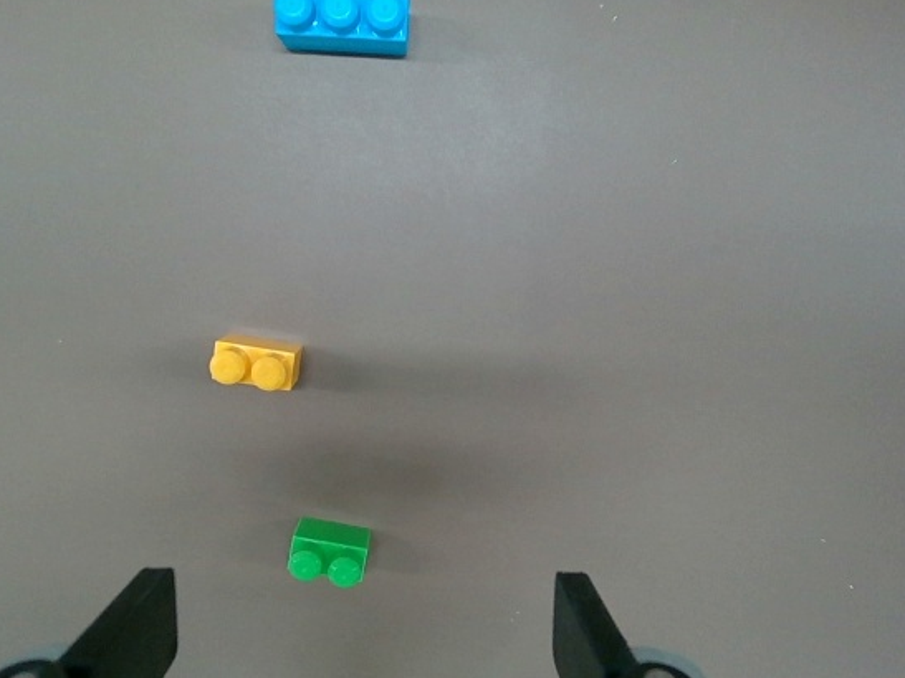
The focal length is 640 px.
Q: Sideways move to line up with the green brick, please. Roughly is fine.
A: 0.05 m to the left
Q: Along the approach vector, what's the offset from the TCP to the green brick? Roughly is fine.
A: About 0.35 m
